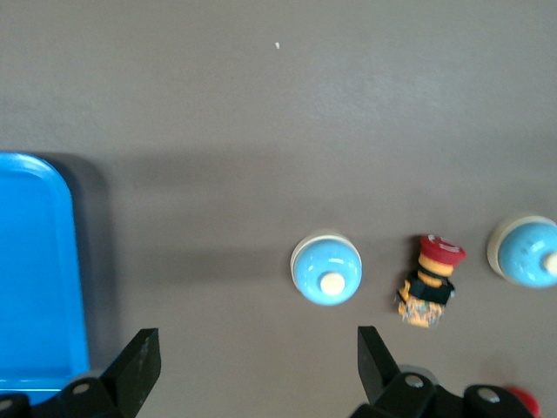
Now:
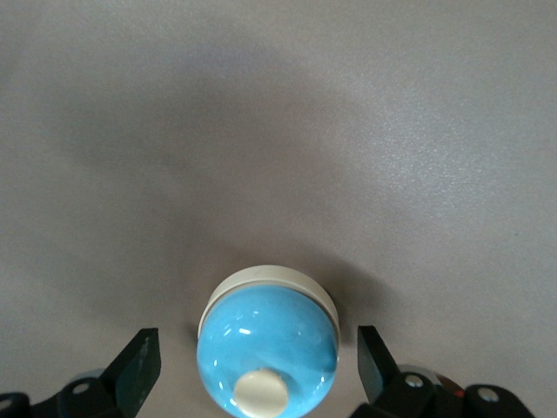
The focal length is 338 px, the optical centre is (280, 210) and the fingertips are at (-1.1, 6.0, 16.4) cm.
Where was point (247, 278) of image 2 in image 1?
[304, 244]
